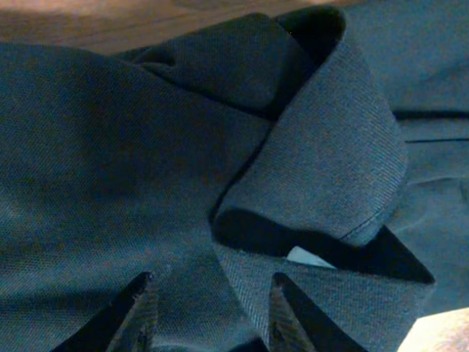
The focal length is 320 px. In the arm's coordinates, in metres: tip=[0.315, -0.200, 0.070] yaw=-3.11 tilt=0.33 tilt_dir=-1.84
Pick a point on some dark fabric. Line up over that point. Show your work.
Dark fabric: at (174, 157)
Going straight down, the gripper lands at: (196, 238)
Offset right in the picture ≈ -0.010 m
Offset up in the picture ≈ 0.034 m
Picture right, in the arm's axes = (cos(yaw), sin(yaw)) = (cos(-3.11), sin(-3.11)) = (-1.000, -0.032)
Picture up, in the arm's axes = (-sin(yaw), cos(yaw)) = (0.032, -1.000)
Move = offset right * picture right + offset up * picture up = -0.010 * (-1.000, -0.032) + 0.034 * (0.032, -1.000) = (0.011, -0.034) m
New position = tip + move = (0.315, -0.200) + (0.011, -0.034) = (0.326, -0.234) m
Length of the move = sqrt(0.011^2 + (-0.034)^2) = 0.036 m
Lined up already (within 0.02 m)? 0.036 >= 0.02, so no
